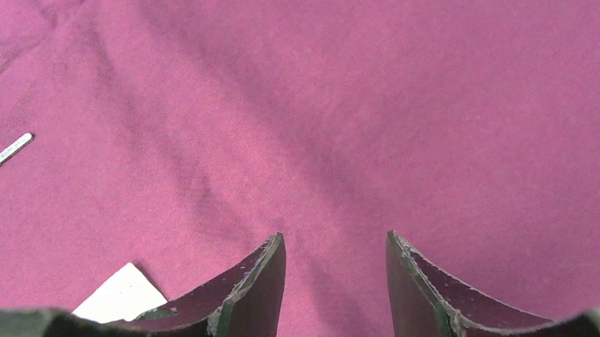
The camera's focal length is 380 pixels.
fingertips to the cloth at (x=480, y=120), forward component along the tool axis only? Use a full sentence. To be level with the cloth at (x=480, y=120), the gripper must still advance 3.2in.
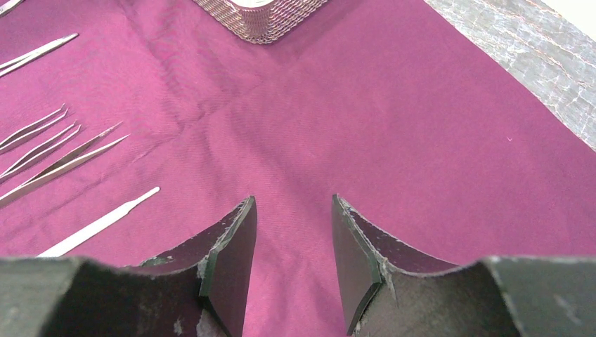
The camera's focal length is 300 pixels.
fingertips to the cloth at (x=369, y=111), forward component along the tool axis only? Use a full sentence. To be level with the cloth at (x=369, y=111), the gripper must still advance 6.3in.
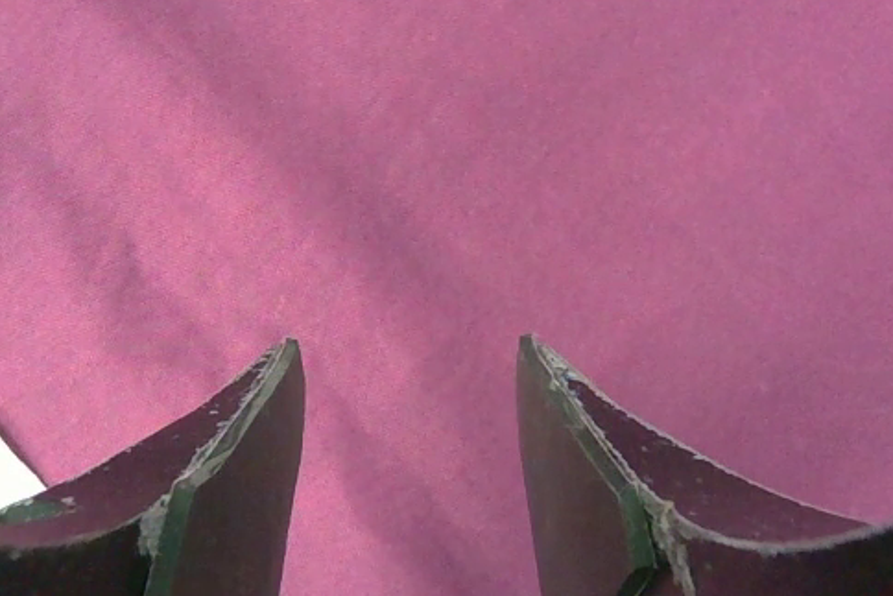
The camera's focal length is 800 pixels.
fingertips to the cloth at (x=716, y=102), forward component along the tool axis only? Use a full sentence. To be level with the cloth at (x=716, y=102), the gripper must still advance 3.9in.
